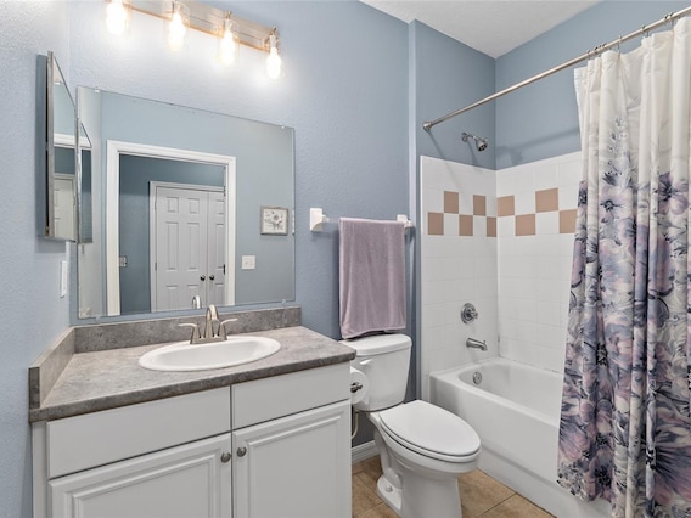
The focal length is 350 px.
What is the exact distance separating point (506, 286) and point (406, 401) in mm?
1057

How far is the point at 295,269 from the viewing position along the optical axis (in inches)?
71.7

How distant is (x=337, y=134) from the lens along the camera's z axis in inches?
77.2

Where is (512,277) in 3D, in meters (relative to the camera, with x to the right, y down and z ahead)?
(1.15, 0.13, 2.43)

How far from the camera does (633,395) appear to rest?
1353 mm

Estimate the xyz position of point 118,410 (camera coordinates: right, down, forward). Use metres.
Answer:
(-0.62, 0.41, 0.96)

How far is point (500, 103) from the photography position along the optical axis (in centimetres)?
253

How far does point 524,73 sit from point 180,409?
109 inches

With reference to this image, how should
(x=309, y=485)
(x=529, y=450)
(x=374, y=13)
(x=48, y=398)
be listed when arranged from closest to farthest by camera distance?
(x=48, y=398) → (x=309, y=485) → (x=529, y=450) → (x=374, y=13)

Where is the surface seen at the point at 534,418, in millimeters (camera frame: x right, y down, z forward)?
(893, 755, 1667)

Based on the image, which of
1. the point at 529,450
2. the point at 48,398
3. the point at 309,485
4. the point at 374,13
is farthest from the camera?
the point at 374,13

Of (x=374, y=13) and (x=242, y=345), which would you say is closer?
(x=242, y=345)

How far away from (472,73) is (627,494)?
247 centimetres

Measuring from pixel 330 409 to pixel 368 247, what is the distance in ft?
2.98

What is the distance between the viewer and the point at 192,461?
3.51 ft

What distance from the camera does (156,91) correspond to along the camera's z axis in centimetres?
151

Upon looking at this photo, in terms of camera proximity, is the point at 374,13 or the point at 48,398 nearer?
the point at 48,398

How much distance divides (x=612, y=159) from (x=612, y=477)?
1325 millimetres

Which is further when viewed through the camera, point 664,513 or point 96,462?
point 664,513

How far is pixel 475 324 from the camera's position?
2.40 meters

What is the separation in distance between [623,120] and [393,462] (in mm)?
1907

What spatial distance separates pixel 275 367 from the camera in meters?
1.17

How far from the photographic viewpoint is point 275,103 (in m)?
1.77
